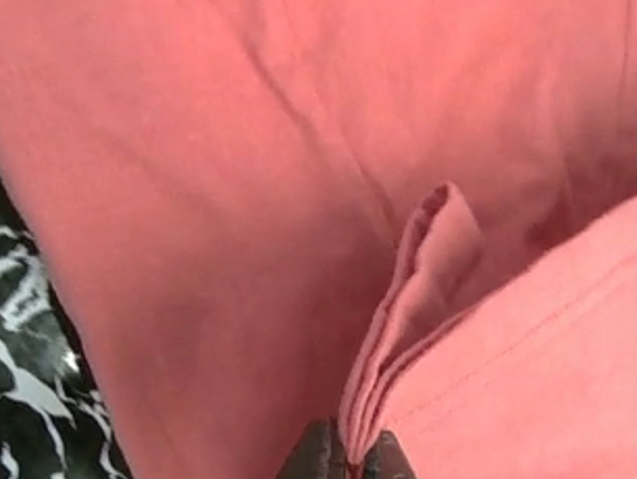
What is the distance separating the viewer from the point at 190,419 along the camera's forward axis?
0.207 m

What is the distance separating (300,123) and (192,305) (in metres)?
0.058

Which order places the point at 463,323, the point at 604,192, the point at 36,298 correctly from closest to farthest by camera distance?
the point at 463,323
the point at 36,298
the point at 604,192

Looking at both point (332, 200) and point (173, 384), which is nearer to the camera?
point (173, 384)

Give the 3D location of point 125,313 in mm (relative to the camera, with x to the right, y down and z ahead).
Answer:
(-48, 19, 203)

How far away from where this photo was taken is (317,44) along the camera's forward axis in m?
0.233

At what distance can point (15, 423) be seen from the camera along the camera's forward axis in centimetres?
19.6

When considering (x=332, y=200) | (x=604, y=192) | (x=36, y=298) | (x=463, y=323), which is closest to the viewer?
(x=463, y=323)

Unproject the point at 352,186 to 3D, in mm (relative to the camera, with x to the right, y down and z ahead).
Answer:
(10, -14, 230)

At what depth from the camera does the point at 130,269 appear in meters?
0.204

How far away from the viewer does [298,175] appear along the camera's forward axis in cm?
22.4

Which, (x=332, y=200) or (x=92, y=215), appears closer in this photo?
(x=92, y=215)

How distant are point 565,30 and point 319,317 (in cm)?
13.0

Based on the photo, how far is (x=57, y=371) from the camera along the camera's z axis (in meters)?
0.201

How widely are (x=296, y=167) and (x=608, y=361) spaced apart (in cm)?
10.4

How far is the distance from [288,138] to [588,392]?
0.110 m

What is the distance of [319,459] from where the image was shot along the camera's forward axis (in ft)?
0.396

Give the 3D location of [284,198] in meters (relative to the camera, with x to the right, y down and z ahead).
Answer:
(-0.009, -0.010, 0.222)

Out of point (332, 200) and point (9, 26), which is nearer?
point (9, 26)

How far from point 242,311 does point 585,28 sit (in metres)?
0.153

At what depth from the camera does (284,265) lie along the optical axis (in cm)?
21.9

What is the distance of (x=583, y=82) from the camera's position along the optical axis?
0.891ft
